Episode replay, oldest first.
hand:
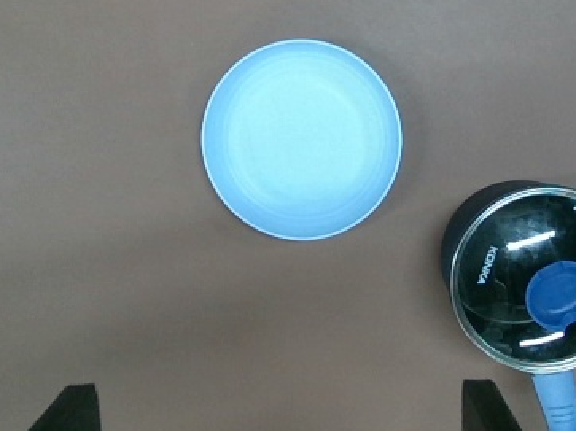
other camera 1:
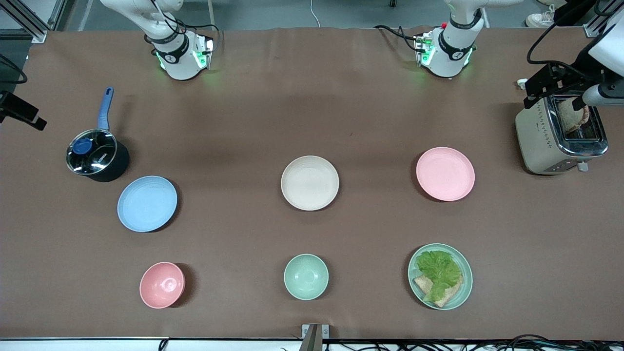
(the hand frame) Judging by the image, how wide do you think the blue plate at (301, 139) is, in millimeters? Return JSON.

{"value_mm": 202}

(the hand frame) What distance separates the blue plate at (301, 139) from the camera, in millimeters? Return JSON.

{"value_mm": 631}

